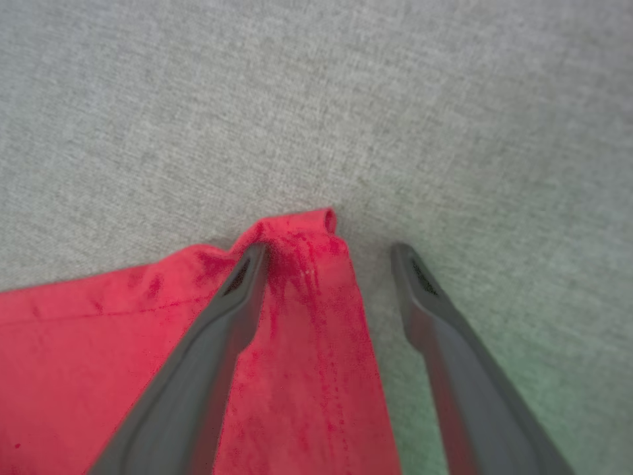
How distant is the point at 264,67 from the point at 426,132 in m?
0.06

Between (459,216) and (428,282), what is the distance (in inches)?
1.17

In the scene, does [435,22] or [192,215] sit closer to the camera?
[435,22]

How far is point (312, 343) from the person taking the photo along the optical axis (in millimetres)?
114

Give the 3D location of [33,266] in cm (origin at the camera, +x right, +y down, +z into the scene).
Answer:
(-13.3, 1.4, 15.0)

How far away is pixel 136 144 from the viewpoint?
0.13 m

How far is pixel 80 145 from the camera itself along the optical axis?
13.7 centimetres

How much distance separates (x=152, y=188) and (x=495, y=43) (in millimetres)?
134

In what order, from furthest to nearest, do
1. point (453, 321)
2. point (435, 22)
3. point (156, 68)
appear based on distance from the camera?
point (156, 68), point (435, 22), point (453, 321)

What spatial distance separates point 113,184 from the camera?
137 mm

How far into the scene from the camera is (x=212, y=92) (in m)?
0.12

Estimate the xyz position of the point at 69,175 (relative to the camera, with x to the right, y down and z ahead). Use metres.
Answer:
(-0.107, -0.027, 0.139)

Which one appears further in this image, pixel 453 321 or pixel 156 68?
pixel 156 68

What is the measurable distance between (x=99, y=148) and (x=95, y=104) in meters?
0.02

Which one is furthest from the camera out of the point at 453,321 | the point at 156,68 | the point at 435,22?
the point at 156,68

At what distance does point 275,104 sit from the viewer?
115 mm

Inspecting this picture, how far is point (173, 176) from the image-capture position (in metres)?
0.13

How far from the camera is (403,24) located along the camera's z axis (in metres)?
0.10

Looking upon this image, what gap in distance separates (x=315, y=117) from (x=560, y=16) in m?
0.08

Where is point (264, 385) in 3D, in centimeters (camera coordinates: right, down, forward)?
(-1.9, 5.4, 11.8)

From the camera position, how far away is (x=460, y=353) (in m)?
0.07

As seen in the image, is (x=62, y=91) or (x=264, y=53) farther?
(x=62, y=91)

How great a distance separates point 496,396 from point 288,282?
2.85 inches
